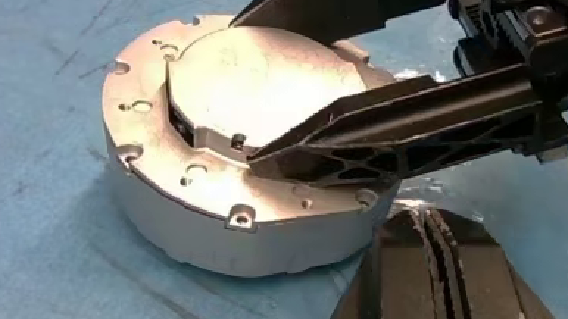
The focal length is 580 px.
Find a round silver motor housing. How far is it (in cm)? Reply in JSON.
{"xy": [200, 93], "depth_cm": 16.2}
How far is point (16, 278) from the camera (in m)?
0.16
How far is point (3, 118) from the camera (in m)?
0.20
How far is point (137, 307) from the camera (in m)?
0.16
